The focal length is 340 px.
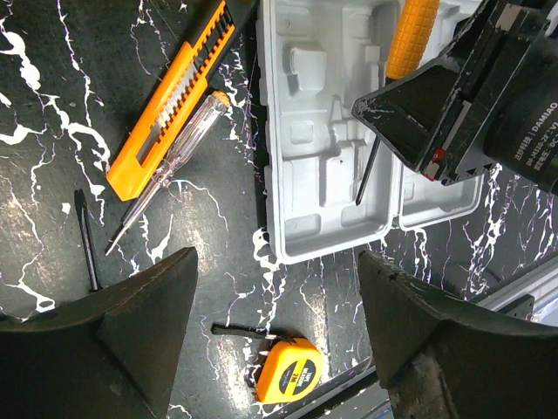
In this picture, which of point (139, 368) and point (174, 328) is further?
point (174, 328)

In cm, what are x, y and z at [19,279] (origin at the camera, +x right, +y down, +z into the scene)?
(-16.2, 4.2, 20.9)

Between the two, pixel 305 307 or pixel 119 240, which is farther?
pixel 305 307

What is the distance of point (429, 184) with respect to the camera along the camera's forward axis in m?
0.351

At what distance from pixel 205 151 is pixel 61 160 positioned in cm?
8.8

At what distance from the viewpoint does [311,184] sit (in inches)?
10.85

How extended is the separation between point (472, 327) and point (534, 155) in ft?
0.449

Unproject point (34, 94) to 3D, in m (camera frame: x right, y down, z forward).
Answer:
(-0.137, -0.066, 0.187)

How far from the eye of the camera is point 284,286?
12.10 inches

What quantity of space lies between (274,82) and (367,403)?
392 millimetres

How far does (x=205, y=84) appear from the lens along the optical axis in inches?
8.50

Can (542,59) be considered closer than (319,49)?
Yes

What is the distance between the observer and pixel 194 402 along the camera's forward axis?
297 millimetres

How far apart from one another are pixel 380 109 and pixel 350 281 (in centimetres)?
17.7

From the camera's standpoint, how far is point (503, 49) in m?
0.155

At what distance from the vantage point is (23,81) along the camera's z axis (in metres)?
0.184

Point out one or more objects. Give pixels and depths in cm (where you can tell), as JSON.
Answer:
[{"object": "clear-handled tester screwdriver", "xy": [170, 157]}, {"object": "orange utility knife", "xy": [174, 92], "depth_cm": 21.0}, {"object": "yellow tape measure", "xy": [289, 372], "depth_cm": 31.1}]

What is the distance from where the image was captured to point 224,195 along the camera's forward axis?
0.256 metres
